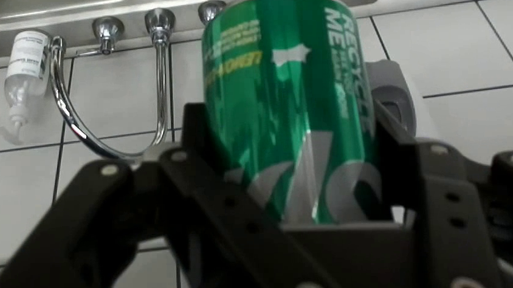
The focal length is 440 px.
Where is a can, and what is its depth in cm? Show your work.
Position in the image: (286, 89)
Endpoints: (208, 116), (373, 102)
Size in pixels = √((373 - 208)² + (116 - 102)²) = 166 px
Real size ≈ 5.2 cm
Distance = focal length × real size / size in pixels = 440 × 5.2 / 166 = 13.8 cm
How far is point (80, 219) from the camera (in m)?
0.098
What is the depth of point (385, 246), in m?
0.090
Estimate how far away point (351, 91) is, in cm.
13.4
